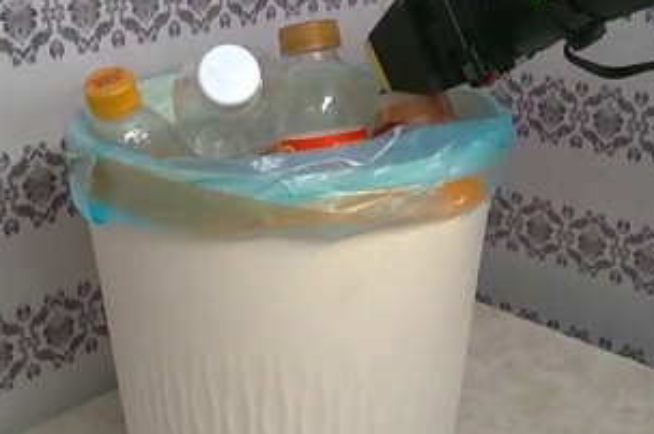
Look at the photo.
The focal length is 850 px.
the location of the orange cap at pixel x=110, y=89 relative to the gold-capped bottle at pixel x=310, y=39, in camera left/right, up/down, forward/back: 4 inches left, 1 inch down and 1 inch back
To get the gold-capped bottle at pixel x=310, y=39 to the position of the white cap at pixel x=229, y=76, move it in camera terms 2 inches left, 1 inch down and 3 inches back.
